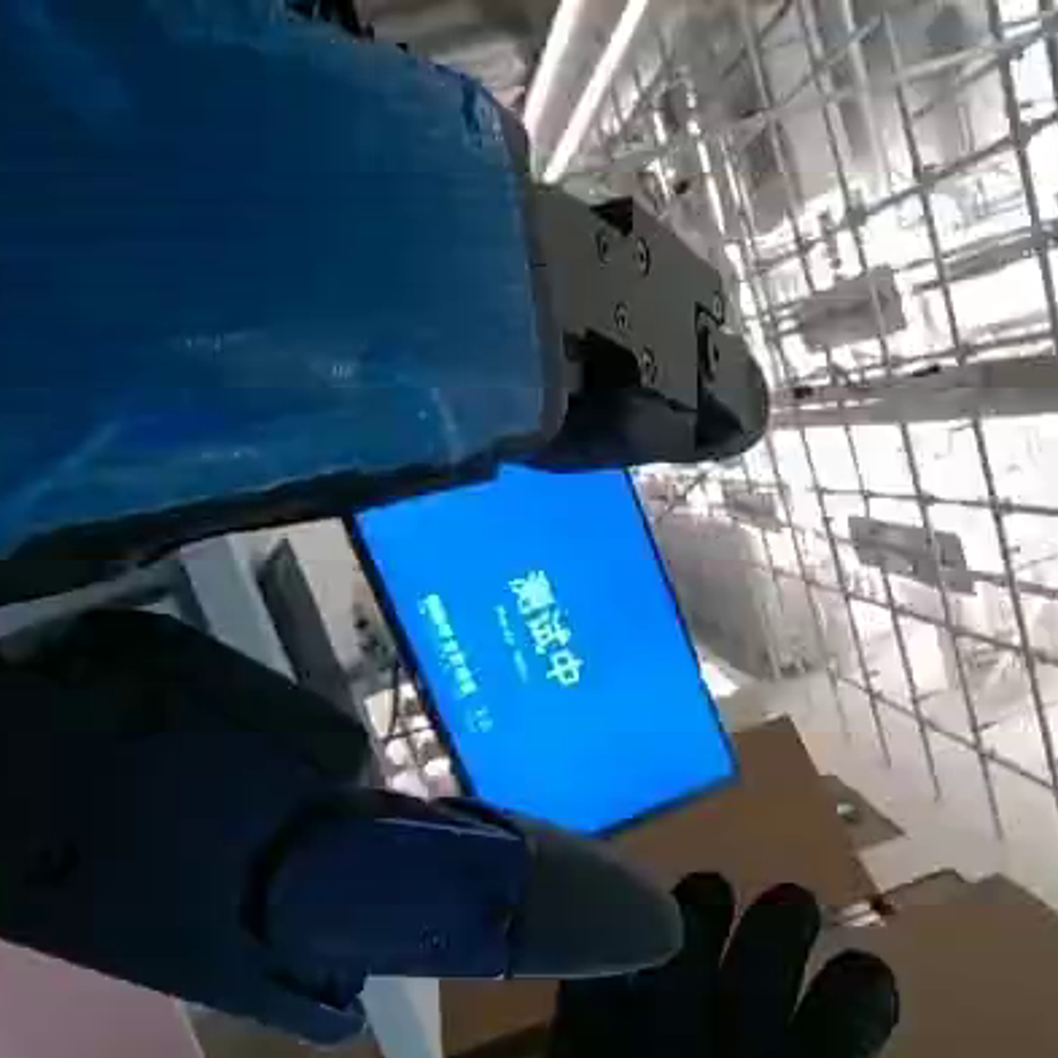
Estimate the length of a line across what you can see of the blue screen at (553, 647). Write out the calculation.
True size: about 33.0 cm
Opposite edges: (424, 695), (674, 603)
Apparent size = sqrt((674 - 424)^2 + (695 - 603)^2) = 266 px
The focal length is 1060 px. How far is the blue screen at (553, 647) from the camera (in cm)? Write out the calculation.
Distance = focal length * true size / apparent size = 1060 * 33.0 / 266 = 131.5 cm
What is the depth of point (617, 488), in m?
1.289
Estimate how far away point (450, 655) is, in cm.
128.1
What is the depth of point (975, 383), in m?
3.704
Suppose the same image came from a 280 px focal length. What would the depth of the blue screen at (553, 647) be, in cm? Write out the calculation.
Distance = focal length * true size / apparent size = 280 * 33.0 / 266 = 34.7 cm
